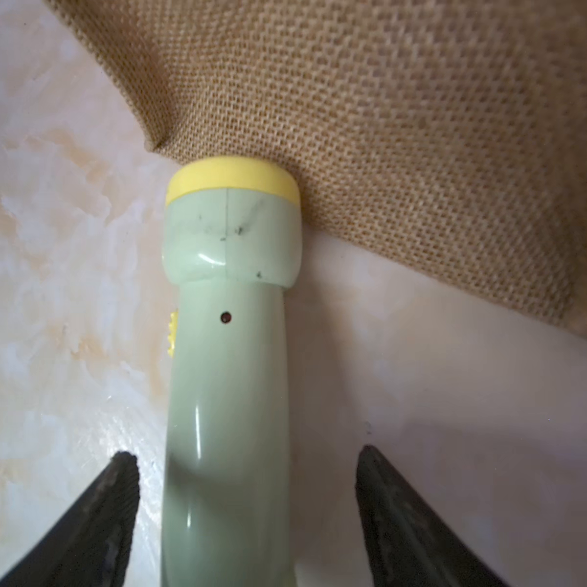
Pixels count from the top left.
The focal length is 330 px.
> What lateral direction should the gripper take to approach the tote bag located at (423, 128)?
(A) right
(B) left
A
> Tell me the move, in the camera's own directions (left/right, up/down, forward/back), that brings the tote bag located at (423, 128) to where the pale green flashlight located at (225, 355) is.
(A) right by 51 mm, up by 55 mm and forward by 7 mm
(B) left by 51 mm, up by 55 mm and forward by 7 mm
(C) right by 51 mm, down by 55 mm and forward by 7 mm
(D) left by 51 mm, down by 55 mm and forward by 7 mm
D
